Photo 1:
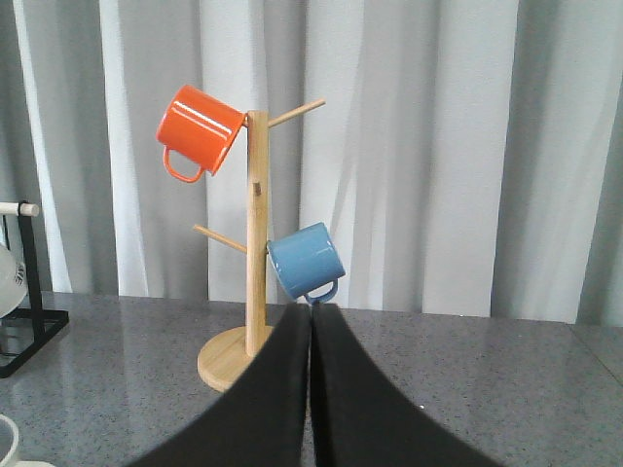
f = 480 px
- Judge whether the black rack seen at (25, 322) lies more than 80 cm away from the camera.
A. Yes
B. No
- B. No
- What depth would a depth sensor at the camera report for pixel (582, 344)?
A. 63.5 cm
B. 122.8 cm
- A. 63.5 cm
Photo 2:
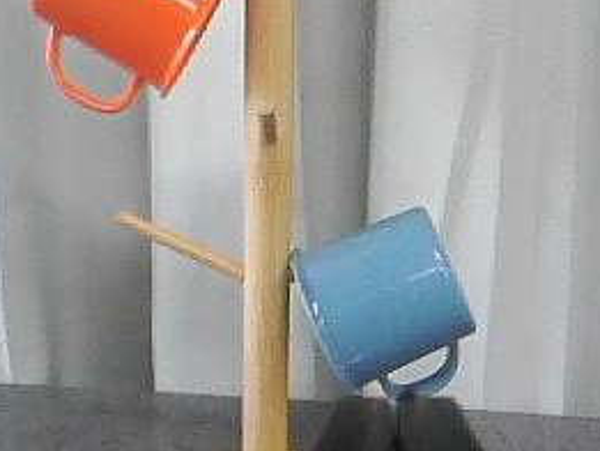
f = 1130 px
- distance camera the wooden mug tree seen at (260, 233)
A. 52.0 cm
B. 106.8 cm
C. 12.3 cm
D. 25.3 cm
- A. 52.0 cm
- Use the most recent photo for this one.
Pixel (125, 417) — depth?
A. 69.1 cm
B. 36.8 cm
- A. 69.1 cm
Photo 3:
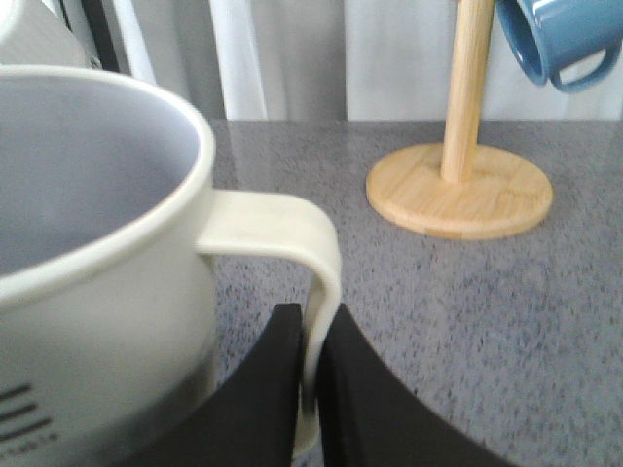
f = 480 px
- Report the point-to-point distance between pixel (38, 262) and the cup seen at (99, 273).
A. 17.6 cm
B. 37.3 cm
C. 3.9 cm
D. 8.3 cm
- D. 8.3 cm
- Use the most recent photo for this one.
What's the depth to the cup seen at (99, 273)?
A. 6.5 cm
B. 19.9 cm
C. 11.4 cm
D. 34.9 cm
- A. 6.5 cm
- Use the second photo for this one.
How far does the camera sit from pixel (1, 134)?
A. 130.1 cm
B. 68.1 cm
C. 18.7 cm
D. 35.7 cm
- B. 68.1 cm
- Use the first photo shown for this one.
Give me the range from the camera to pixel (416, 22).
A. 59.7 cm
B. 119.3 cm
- A. 59.7 cm
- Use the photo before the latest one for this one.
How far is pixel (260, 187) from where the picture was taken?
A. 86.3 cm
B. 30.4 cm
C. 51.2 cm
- C. 51.2 cm
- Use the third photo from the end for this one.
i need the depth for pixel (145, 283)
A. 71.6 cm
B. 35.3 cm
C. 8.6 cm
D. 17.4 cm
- A. 71.6 cm
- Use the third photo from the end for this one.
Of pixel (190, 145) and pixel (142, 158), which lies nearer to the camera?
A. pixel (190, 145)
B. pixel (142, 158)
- A. pixel (190, 145)
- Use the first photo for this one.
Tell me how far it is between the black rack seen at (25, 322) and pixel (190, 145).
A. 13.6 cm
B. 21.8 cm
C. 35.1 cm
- C. 35.1 cm
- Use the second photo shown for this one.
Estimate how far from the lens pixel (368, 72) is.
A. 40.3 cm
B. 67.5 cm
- B. 67.5 cm
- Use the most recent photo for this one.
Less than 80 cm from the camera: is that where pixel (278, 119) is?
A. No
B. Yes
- B. Yes
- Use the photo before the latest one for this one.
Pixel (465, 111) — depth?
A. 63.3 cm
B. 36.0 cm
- A. 63.3 cm
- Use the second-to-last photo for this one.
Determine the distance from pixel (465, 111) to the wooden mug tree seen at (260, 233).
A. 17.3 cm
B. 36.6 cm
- A. 17.3 cm
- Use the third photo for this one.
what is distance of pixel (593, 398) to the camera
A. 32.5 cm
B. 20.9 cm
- B. 20.9 cm
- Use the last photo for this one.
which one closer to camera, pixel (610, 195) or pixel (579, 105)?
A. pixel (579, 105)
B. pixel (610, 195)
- B. pixel (610, 195)
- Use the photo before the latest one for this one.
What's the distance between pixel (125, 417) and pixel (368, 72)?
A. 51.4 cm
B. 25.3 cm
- B. 25.3 cm
